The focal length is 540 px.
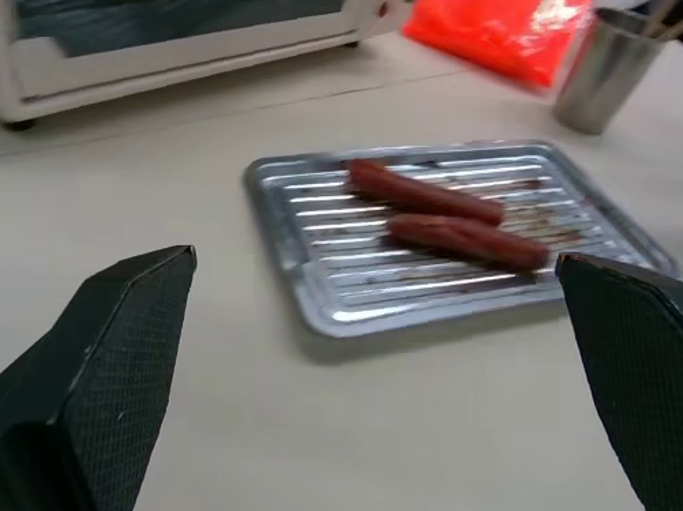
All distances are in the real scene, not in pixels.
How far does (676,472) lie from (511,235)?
221mm

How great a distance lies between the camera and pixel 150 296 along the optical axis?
0.08 metres

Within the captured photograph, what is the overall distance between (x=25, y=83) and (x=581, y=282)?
283 millimetres

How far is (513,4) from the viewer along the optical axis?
47.5cm

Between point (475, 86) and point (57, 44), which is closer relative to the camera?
point (57, 44)

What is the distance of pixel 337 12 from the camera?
15.18 inches

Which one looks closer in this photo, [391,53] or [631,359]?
[631,359]

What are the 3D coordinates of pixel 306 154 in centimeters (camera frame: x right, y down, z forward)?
(-2.2, -6.0, 31.9)

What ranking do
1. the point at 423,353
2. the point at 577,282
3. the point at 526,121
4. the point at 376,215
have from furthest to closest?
1. the point at 526,121
2. the point at 376,215
3. the point at 423,353
4. the point at 577,282

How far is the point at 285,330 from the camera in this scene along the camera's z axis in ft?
0.75

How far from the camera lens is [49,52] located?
0.26 m

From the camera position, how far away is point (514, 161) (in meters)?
0.37

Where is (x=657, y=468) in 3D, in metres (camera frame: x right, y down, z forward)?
(0.042, 0.029, 0.072)

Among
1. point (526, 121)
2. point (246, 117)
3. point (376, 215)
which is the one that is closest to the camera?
point (376, 215)

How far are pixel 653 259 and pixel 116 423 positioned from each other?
0.32 metres

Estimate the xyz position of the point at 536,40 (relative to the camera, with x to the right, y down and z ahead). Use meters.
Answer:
(0.171, -0.189, 0.462)

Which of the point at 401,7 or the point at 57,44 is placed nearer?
the point at 57,44

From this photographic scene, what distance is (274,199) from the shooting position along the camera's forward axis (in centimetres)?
29.0

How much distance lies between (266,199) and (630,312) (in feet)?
0.75

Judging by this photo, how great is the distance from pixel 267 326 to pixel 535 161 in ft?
0.79

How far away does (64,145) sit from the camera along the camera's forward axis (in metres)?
0.30

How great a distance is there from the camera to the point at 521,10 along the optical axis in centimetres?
47.2
